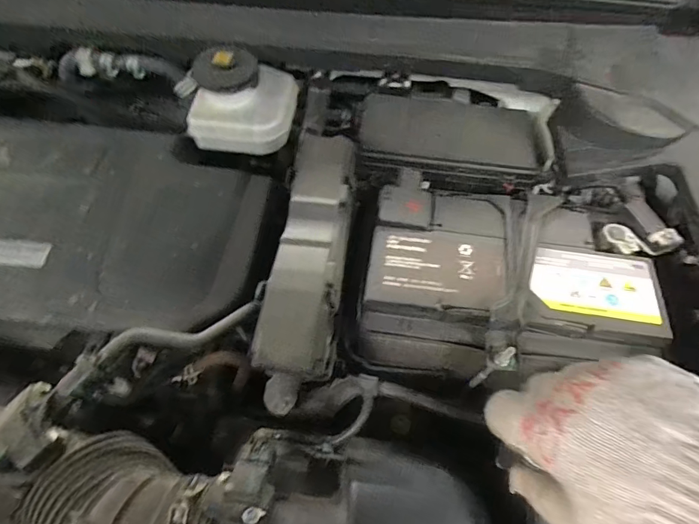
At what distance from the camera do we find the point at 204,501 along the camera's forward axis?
0.297 metres

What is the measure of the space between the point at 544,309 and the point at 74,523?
406 millimetres

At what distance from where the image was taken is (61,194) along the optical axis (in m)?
0.482

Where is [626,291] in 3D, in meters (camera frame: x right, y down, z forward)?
(0.255, 0.027, 0.371)

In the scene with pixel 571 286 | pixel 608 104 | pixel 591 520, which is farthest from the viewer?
pixel 608 104

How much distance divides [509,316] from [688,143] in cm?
28.4

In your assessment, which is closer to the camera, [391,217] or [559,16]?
[391,217]

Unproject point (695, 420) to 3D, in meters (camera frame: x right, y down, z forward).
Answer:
(0.148, 0.067, 0.171)

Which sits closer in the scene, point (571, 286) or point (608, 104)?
point (571, 286)

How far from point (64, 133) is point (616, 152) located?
645 mm

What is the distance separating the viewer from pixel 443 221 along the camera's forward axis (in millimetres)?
418

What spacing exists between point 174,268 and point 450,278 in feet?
0.923

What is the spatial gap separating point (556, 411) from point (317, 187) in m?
0.293

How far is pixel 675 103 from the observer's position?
1.473 ft

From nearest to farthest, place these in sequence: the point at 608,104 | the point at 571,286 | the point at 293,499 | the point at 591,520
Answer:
the point at 591,520 → the point at 293,499 → the point at 571,286 → the point at 608,104

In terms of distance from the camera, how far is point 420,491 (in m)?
0.325

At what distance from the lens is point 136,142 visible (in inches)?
19.70

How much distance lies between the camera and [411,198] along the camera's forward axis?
1.399 ft

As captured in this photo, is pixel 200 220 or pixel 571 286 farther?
pixel 200 220

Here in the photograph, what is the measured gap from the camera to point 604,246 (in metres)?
0.416

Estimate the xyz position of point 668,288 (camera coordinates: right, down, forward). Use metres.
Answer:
(0.352, 0.029, 0.443)

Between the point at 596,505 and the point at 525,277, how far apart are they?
9.07 inches

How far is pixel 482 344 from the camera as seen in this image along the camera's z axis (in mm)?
370
